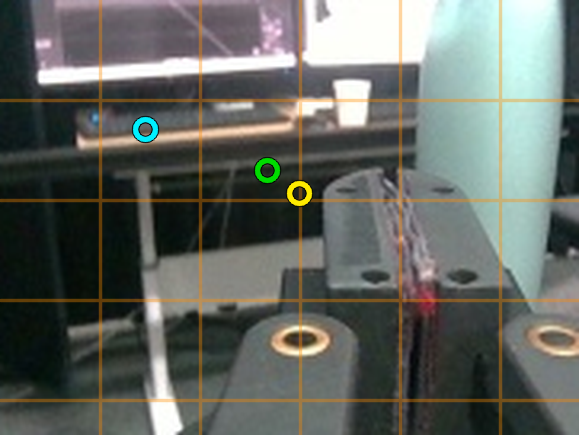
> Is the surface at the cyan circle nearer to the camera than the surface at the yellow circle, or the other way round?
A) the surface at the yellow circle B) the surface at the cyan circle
B)
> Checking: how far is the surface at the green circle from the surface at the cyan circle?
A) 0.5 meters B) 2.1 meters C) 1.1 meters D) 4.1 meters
A)
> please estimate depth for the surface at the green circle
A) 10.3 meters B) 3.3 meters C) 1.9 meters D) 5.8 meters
C)
